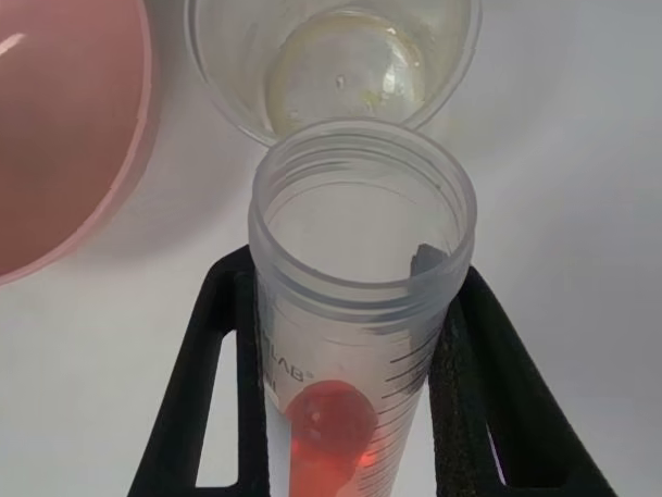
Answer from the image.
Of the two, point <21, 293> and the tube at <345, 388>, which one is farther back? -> Point <21, 293>
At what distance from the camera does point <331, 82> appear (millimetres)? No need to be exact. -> About 299 millimetres
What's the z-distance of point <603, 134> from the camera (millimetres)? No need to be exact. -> About 294 millimetres
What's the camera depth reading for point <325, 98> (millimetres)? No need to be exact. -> About 299 millimetres
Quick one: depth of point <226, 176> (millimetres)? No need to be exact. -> About 309 millimetres
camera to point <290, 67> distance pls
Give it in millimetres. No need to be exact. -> About 300 millimetres
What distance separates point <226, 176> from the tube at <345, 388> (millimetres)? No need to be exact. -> About 209 millimetres
